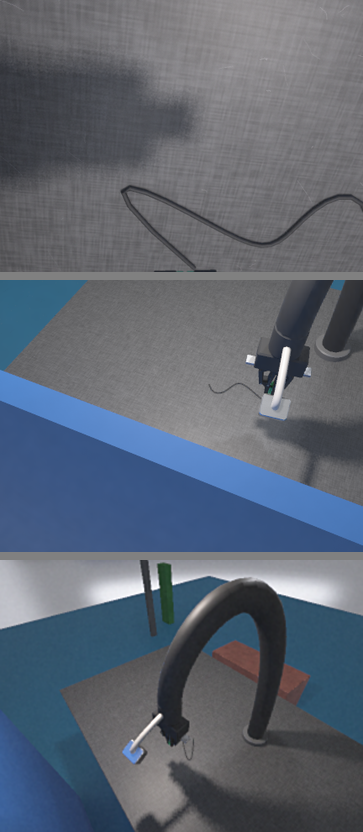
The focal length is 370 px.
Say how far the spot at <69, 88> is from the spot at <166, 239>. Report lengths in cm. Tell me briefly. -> 13.0 centimeters or so.
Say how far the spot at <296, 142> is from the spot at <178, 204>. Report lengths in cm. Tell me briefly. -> 8.9 centimeters or so.
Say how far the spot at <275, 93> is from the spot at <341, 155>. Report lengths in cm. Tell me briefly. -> 6.7 centimeters or so.
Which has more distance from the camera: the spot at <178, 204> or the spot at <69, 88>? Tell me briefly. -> The spot at <178, 204> is farther.
